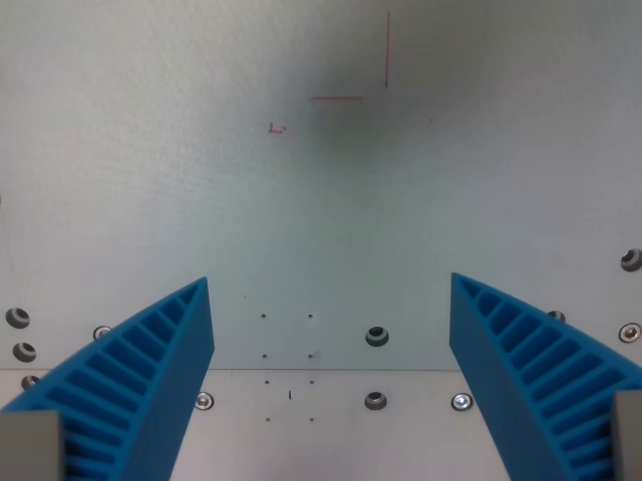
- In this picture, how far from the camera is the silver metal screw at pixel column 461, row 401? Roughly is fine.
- About 50 cm.
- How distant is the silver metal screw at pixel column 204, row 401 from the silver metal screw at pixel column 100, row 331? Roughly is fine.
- It's about 10 cm.
